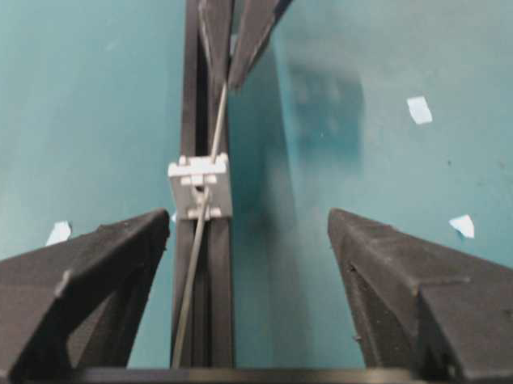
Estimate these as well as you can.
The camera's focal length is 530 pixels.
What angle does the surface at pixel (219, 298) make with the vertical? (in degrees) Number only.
88
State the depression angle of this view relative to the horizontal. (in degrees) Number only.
54
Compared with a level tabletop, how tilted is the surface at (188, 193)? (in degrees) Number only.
87
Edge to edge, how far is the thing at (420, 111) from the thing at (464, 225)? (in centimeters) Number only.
5.6
